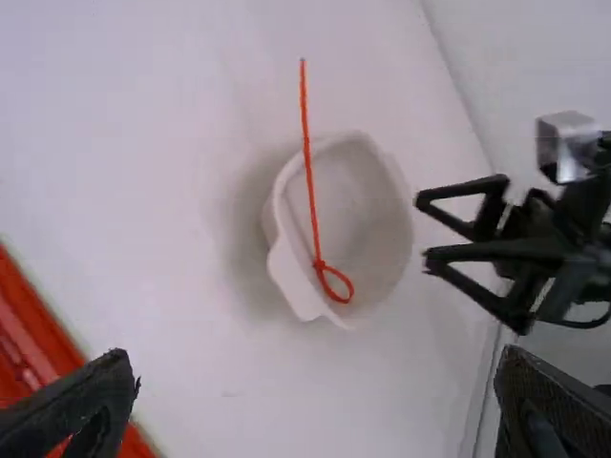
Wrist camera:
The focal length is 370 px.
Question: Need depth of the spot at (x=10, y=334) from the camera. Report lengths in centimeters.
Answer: 15.9

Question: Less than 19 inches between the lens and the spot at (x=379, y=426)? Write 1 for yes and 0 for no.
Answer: 1

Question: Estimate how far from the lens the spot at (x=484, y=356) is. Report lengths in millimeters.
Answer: 563

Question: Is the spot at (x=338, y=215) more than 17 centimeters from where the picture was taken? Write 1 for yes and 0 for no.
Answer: 1

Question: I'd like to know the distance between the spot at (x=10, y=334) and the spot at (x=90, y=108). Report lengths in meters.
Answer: 0.134

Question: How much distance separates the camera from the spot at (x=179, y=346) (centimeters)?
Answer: 22.6

